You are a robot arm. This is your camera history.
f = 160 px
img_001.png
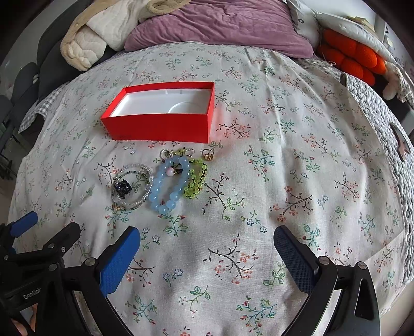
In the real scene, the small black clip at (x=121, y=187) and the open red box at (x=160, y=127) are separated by 0.10 m, point to point.
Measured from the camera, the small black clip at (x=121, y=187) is 0.20 m away.
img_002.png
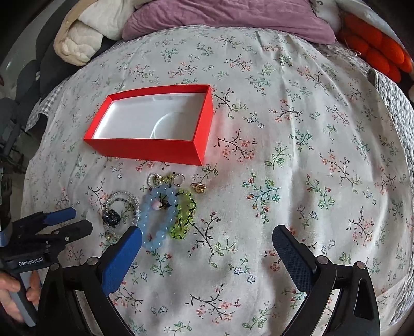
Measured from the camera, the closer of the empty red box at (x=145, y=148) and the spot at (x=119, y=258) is the spot at (x=119, y=258).
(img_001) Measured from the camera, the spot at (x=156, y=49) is 0.38 m away.
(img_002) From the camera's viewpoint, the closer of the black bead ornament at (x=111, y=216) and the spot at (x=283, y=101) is the black bead ornament at (x=111, y=216).
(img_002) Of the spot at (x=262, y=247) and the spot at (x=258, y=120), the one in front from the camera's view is the spot at (x=262, y=247).
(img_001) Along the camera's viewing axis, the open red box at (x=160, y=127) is 0.22 m out.
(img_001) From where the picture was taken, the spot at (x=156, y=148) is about 0.23 m away.
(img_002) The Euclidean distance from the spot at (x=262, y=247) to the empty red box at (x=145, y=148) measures 0.18 m.
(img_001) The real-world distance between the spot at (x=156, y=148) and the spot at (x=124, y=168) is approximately 0.06 m.
